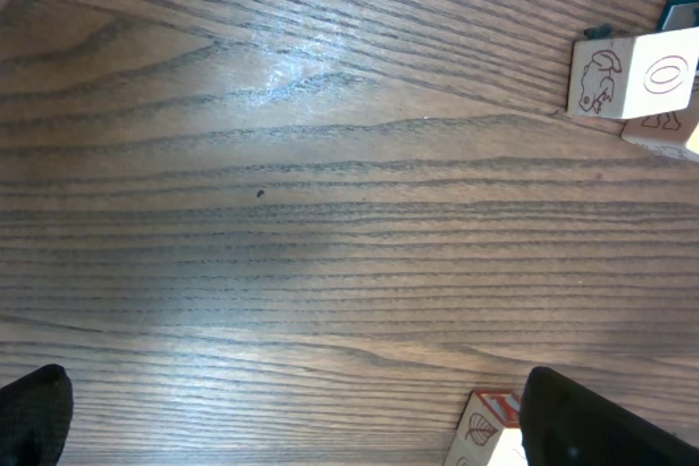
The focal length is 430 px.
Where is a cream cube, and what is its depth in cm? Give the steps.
Pixel: (633, 71)
Endpoints: (632, 37), (641, 115)
Span in pixels = sqrt((641 - 632)^2 + (115 - 37)^2) = 79 px
True span: about 3.0 cm
Depth = focal length * true span / span in pixels = 430 * 3.0 / 79 = 16.3 cm
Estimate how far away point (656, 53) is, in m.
0.159
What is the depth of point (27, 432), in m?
0.074
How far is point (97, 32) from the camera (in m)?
0.146
